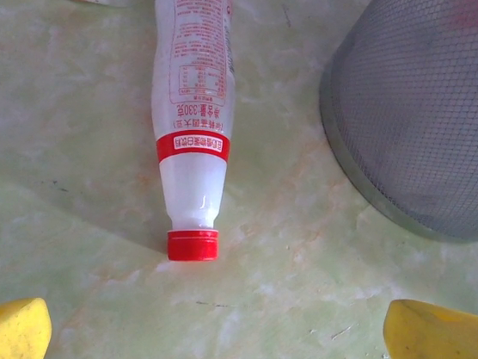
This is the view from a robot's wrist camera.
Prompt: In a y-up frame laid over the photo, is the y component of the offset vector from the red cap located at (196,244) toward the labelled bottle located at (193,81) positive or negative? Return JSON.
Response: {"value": "positive"}

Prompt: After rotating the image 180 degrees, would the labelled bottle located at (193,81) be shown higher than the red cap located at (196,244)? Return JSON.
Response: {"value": "no"}

